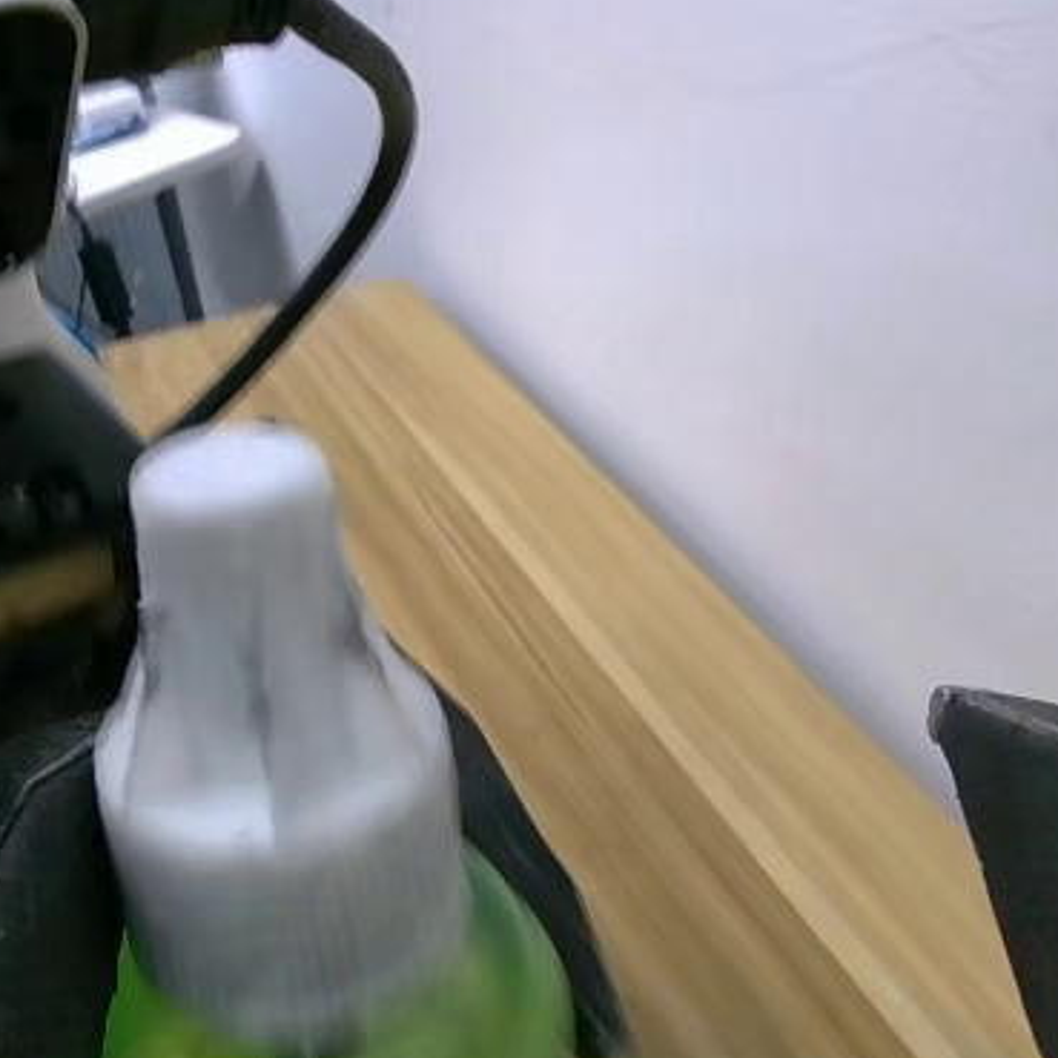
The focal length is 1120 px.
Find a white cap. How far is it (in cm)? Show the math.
Location: (276, 789)
Edge pixels: (95, 765), (440, 708)
Size in the image = √((440 − 95)² + (765 − 708)²) = 350 px
Actual size ≈ 2.7 cm
Depth = focal length × actual size ÷ size in the image = 1120 × 2.7 ÷ 350 = 8.6 cm
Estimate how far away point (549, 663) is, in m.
0.419
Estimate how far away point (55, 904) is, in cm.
7.4
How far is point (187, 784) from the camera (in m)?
0.081
